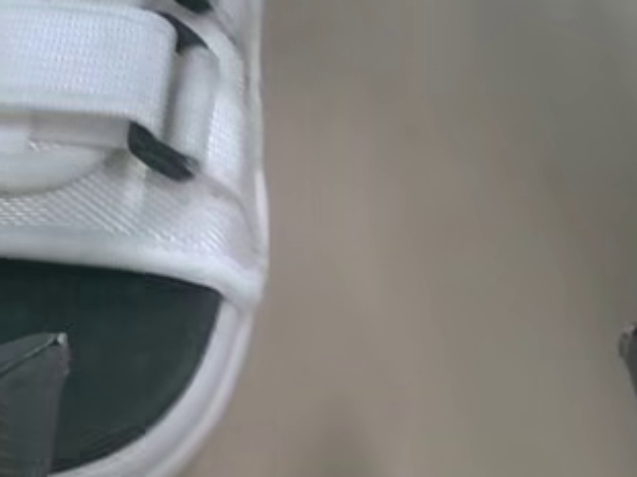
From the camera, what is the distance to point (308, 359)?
166mm

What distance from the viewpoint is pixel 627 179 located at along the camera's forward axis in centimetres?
20.7

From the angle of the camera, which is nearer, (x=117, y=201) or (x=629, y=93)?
(x=117, y=201)

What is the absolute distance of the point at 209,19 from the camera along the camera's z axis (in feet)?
0.503

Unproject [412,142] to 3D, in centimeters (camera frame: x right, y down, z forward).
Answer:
(2.4, -2.5, 21.5)

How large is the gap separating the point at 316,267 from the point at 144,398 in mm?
66

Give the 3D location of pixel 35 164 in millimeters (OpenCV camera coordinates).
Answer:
(-45, -12, 129)

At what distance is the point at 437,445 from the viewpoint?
0.155 m

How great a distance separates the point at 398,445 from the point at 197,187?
6.3cm

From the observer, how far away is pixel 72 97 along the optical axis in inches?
4.99

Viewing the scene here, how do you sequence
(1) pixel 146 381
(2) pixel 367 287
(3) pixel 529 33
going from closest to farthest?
(1) pixel 146 381 → (2) pixel 367 287 → (3) pixel 529 33

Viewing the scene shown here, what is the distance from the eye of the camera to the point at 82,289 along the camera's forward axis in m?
0.135

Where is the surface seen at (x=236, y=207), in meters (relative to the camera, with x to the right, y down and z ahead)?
(-0.014, -0.005, 0.139)

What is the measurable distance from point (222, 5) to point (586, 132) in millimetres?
110

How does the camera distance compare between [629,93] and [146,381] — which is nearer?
[146,381]

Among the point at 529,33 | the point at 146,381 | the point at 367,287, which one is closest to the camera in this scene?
the point at 146,381

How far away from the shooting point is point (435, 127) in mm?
219

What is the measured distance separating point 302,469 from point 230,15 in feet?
0.286

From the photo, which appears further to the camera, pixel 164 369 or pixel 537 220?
pixel 537 220

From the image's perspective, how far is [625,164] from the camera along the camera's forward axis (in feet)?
0.693

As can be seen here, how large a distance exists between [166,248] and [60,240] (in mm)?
17

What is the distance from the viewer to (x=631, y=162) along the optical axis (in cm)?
21.2

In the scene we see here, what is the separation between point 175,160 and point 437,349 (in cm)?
7.0
